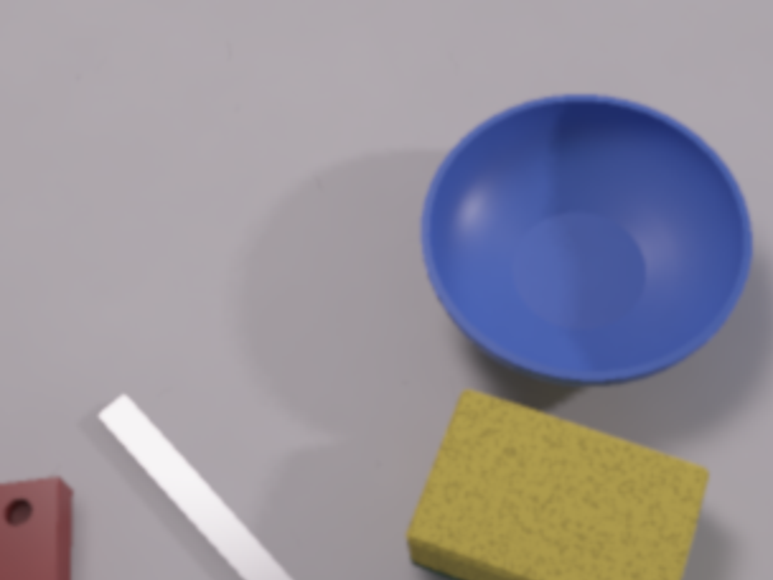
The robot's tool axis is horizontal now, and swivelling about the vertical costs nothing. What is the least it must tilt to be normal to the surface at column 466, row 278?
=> 54 degrees
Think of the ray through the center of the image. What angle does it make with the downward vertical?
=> 28 degrees
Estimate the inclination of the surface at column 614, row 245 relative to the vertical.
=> 90 degrees
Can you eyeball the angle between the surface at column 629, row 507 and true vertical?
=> 90 degrees
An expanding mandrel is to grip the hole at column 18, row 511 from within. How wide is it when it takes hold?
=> 0.01 m
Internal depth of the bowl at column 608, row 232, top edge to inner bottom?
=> 0.03 m
